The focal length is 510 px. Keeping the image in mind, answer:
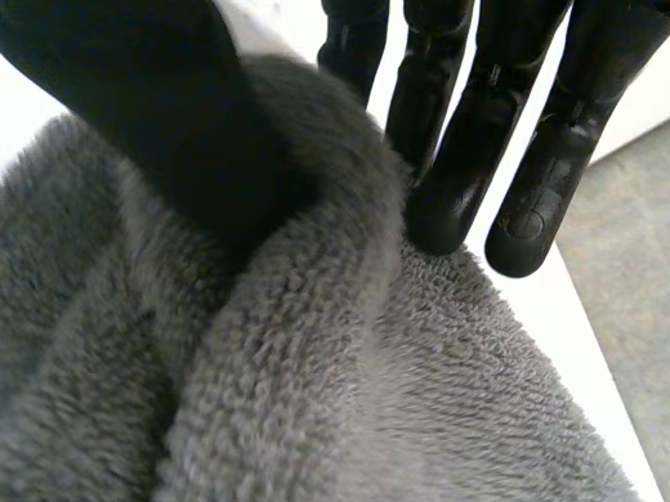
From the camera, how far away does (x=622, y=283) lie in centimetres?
67.7

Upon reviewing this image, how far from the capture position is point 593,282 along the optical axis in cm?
70.9

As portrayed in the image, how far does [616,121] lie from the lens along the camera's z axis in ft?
2.396

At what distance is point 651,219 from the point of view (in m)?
0.691

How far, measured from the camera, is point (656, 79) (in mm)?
682

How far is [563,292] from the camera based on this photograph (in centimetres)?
66.5

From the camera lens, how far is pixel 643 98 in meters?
0.703

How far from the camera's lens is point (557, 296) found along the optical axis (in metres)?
0.636
